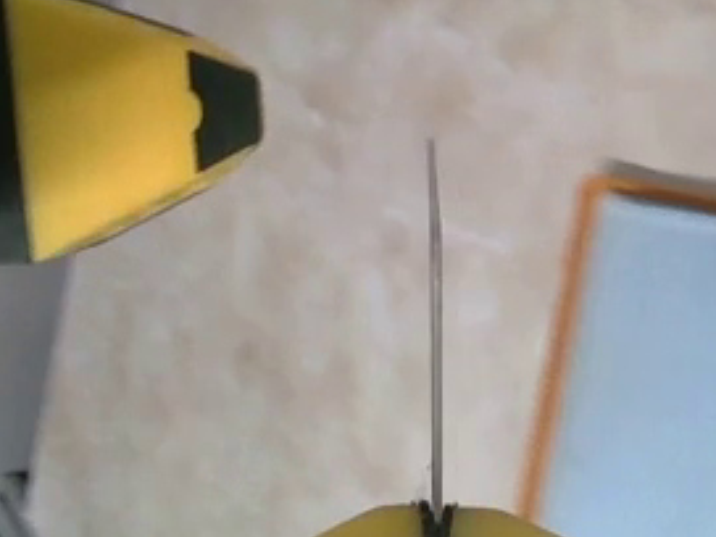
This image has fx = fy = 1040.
Q: what's the real distance the spot at pixel (490, 251) to the spot at pixel (96, 440)
No need to be exact. Write numbers in words.
A: Three hundred sixty millimetres.
Q: What's the camera depth reading for the spot at pixel (251, 240)? No need to be exact. Write numbers in words.
A: Four hundred fifty-seven millimetres.
Q: Relative to the camera, is the spot at pixel (612, 204) nearer than the spot at pixel (472, 217)?
A: Yes.
Q: Estimate how far the spot at pixel (612, 204) lies from the spot at pixel (490, 377) in the physical scene. No need to be exact. Write numbers in words.
A: Seventy-two millimetres.
Q: Checking: how far is the spot at pixel (96, 440) from my camera right now? No need to be exact. Write numbers in words.
A: Six hundred four millimetres.
Q: What's the range from the camera to the spot at pixel (490, 377)? No need to be exact. Write numbers in words.
A: Three hundred nine millimetres.
Q: how far the spot at pixel (472, 217) from the spot at pixel (248, 375)
No need to be exact. Write numbers in words.
A: One hundred sixty millimetres.
